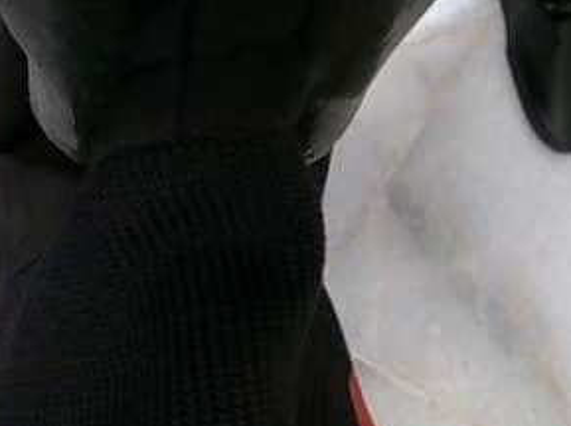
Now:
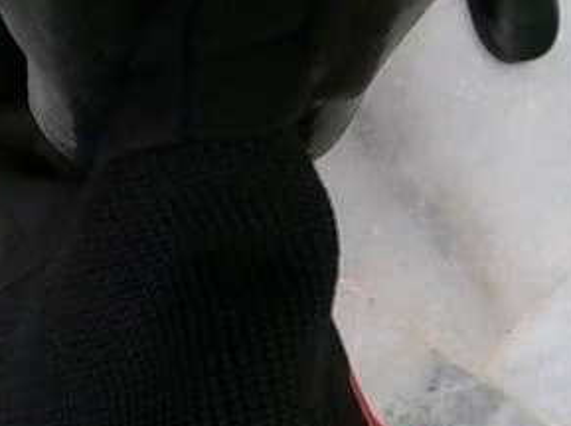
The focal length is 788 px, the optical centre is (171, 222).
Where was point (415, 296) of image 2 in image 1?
[479, 399]
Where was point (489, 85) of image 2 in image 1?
[544, 176]
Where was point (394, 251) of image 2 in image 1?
[454, 352]
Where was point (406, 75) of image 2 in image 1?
[458, 170]
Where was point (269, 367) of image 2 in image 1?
on the gripper
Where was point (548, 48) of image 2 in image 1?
out of view
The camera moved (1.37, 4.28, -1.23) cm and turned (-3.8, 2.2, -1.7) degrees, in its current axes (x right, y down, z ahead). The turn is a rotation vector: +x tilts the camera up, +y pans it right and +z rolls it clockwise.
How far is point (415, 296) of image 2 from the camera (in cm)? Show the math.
In image 1: (479, 399)
Lens distortion: small
With the camera's turn undone = (479, 399) rotated by (3.8, -2.2, 1.7) degrees = (436, 351)
Parallax in y = 351 − 296 = 55 px
Pixels from centre = 351 − 222 = 129 px
Depth = (focal length × move down − pixels from centre × move ahead) ÷ parallax = (788 × 4.28 − 129 × (-1.23)) ÷ 55 = (3372.64 − (-158.67)) ÷ 55 = 3531.31 ÷ 55 = 64.2 cm
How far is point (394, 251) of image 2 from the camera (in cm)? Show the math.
In image 1: (454, 352)
Lens distortion: small
With the camera's turn undone = (454, 352) rotated by (3.8, -2.2, 1.7) degrees = (415, 305)
Parallax in y = 305 − 251 = 54 px
Pixels from centre = 305 − 222 = 83 px
Depth = (focal length × move down − pixels from centre × move ahead) ÷ parallax = (788 × 4.28 − 83 × (-1.23)) ÷ 54 = (3372.64 − (-102.09)) ÷ 54 = 3474.73 ÷ 54 = 64.3 cm
